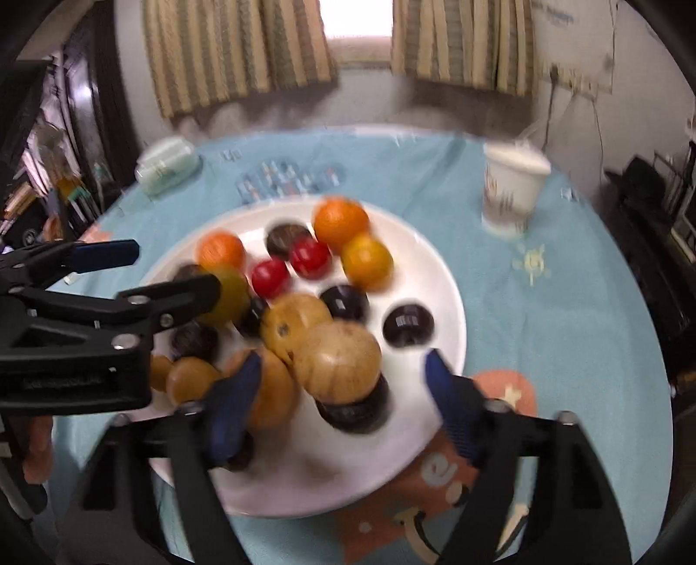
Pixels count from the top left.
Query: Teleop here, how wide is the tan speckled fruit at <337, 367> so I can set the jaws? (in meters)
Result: roughly 0.040m
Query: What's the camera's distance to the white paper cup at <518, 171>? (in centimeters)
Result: roughly 18.3cm
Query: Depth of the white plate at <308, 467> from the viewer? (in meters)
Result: roughly 0.120m
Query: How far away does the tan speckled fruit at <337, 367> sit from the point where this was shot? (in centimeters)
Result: roughly 11.0cm
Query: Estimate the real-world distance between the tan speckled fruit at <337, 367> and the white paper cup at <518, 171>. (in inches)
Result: roughly 8.6in
